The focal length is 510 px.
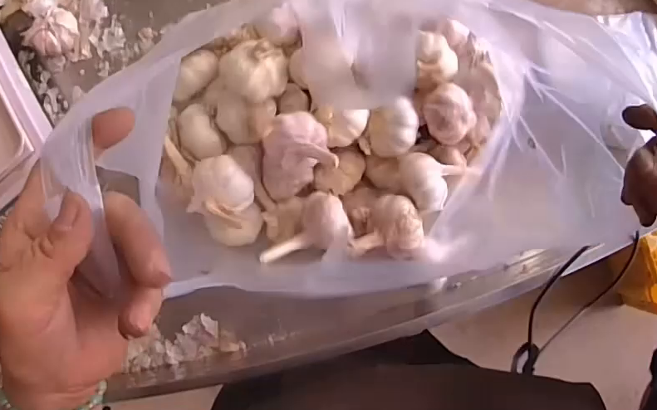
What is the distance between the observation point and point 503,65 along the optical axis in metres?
0.433

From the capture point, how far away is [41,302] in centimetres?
17.8

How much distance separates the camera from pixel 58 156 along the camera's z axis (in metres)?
0.199

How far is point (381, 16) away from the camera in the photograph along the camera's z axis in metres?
0.313

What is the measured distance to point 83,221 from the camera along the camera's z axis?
182mm

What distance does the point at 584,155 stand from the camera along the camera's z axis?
370 millimetres

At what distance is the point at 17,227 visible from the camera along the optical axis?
0.192 m
